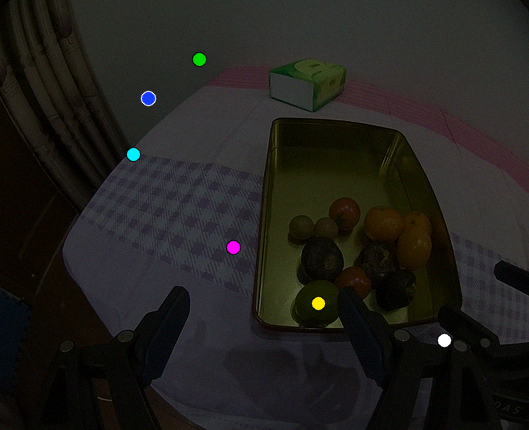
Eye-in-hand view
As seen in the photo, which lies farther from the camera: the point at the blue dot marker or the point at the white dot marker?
the point at the blue dot marker
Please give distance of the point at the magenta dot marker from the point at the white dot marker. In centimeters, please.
about 23.7 cm
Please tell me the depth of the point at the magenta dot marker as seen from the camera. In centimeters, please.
about 21.8 cm
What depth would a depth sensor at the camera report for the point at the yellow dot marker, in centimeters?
about 15.4 cm
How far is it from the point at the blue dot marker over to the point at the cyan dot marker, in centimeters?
about 57.1 cm
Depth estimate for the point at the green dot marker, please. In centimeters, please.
about 54.0 cm
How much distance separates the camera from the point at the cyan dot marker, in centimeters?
about 32.2 cm
